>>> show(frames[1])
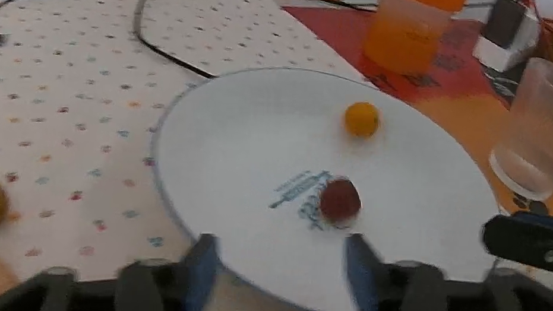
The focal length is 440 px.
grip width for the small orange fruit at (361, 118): 2.6 cm
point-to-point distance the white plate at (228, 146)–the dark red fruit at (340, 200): 7.7 cm
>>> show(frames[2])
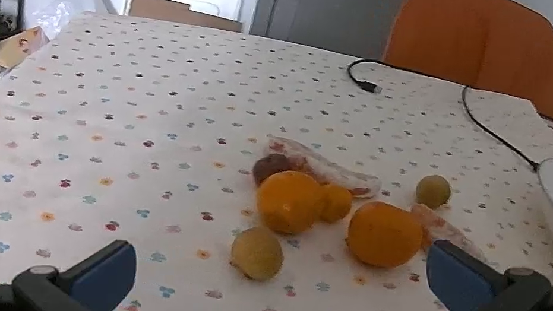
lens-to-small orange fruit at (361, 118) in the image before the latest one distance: 30.5 cm
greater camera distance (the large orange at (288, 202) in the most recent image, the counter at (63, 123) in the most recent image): the counter
